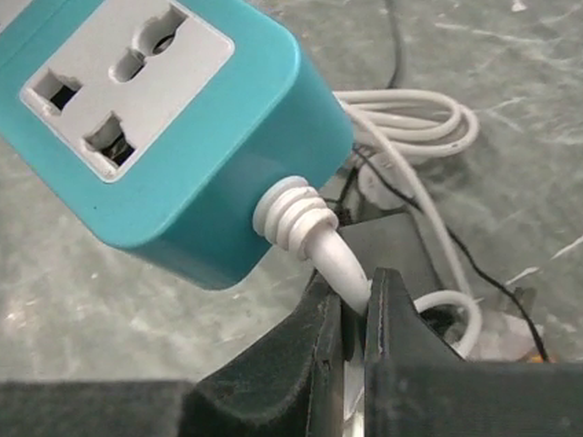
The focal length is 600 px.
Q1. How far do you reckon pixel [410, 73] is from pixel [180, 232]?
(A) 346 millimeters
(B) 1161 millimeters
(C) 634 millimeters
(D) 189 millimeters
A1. (A)

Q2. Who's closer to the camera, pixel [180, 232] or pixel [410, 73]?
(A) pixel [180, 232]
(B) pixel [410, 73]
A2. (A)

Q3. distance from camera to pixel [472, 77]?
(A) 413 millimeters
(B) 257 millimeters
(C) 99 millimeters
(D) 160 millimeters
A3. (A)

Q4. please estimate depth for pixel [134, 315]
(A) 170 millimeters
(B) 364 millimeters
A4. (B)

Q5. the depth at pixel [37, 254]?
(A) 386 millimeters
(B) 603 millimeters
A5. (A)

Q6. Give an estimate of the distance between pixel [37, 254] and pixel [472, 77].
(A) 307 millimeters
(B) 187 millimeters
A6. (A)

